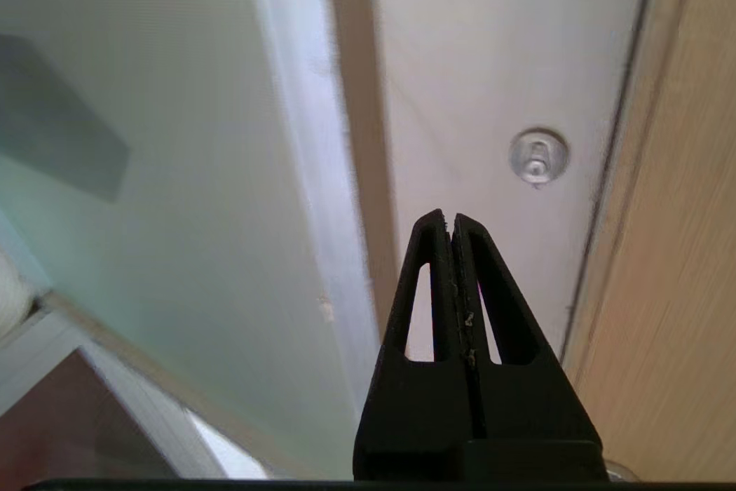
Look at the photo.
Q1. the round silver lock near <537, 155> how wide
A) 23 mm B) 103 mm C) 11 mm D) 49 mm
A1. D

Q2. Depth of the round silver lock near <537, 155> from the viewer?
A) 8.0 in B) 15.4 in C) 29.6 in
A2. B

